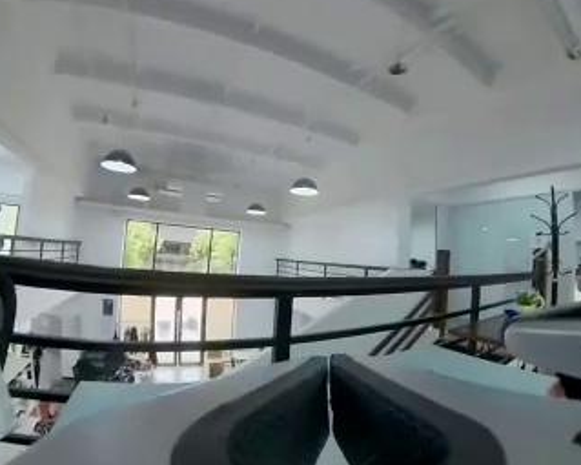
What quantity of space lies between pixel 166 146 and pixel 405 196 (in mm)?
5057

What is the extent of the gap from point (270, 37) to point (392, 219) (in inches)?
140.26

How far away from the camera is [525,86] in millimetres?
2631

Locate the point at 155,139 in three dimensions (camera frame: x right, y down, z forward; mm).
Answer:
(-2855, -1917, 5413)

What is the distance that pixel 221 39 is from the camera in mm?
3141

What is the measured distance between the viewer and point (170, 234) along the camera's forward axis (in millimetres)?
6300

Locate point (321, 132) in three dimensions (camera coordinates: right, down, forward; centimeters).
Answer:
(57.4, -195.6, 512.2)

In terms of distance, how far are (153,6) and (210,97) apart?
1.821m

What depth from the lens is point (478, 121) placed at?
3318 mm

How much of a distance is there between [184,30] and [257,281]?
11.925ft

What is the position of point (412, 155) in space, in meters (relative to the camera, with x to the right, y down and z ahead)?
(2.127, -1.363, 4.420)

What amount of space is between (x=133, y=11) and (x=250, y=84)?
2.056m

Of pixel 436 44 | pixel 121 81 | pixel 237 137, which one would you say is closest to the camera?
pixel 436 44

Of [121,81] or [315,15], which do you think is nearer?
[315,15]

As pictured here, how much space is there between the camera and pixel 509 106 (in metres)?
2.870

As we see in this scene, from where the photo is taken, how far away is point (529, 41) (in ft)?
6.774

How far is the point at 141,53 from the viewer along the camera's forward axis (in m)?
3.373

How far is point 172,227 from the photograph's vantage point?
20.770 feet

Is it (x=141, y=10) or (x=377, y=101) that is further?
(x=377, y=101)

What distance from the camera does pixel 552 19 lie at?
1.521 metres

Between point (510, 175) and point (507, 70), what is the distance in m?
1.483

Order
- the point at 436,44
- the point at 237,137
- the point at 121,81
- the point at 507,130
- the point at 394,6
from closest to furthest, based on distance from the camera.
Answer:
the point at 394,6
the point at 436,44
the point at 507,130
the point at 121,81
the point at 237,137

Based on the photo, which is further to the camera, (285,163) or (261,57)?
(285,163)
